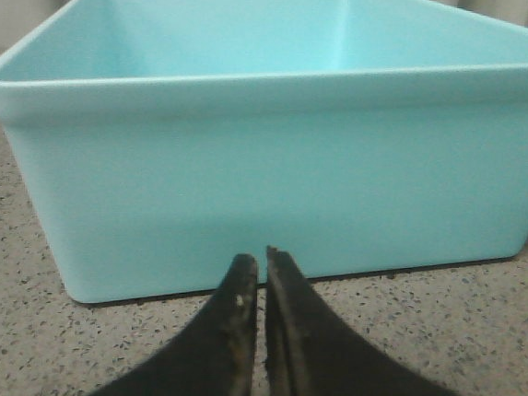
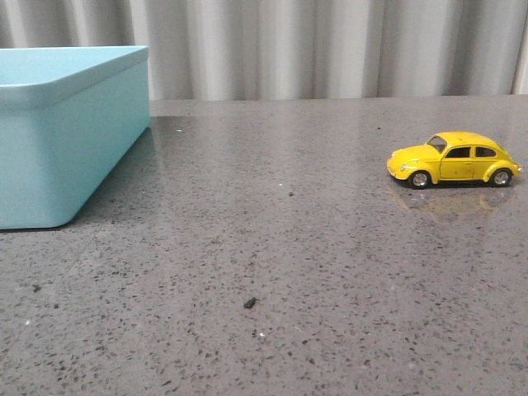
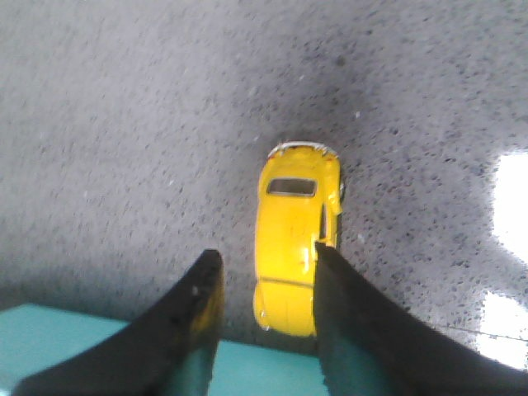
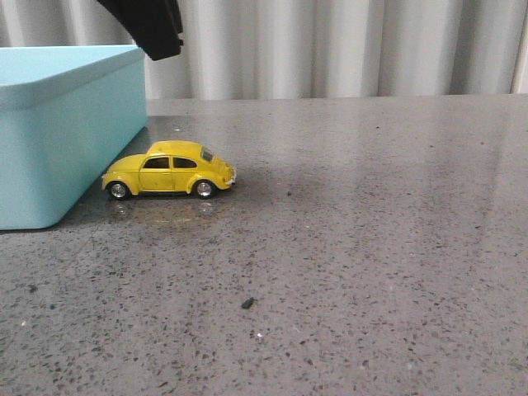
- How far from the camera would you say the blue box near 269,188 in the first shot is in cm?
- It's roughly 17.8 centimeters from the lens.
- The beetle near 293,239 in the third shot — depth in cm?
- Roughly 20.3 centimeters from the viewpoint.
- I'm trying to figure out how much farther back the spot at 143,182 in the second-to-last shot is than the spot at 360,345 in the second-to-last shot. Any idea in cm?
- by 19.0 centimeters
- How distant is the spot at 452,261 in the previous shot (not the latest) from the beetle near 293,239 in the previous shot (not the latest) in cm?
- 8.4 centimeters
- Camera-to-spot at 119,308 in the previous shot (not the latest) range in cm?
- Maybe 28.6 centimeters.
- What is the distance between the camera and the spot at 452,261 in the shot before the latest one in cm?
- Close to 21.3 centimeters.
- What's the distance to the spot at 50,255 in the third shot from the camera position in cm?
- Depth: 30.5 centimeters.
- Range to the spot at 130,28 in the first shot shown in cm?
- Depth: 40.7 centimeters.
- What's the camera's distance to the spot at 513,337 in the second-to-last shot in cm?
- Close to 20.6 centimeters.
